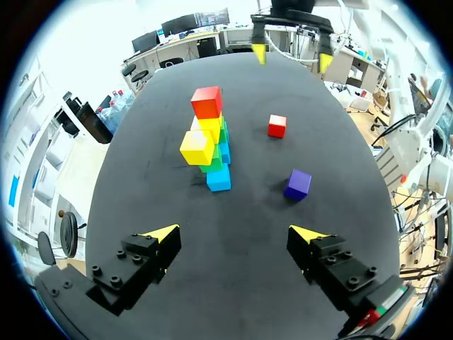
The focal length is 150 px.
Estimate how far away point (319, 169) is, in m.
0.228
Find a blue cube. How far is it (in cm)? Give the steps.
Position in the image: (217, 180)
Opposite edges: (207, 179), (229, 176)
Size in pixels = √((229 − 207)² + (179 − 176)²) = 22 px
True size ≈ 3.1 cm
Depth = focal length × true size ÷ size in pixels = 150 × 3.1 ÷ 22 = 21.1 cm
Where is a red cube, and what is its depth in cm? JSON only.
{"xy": [277, 122], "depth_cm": 24.7}
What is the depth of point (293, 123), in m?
0.285
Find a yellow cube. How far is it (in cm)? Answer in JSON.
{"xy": [197, 145], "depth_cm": 15.9}
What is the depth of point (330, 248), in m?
0.059
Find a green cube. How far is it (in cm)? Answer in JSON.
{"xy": [216, 166], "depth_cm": 19.9}
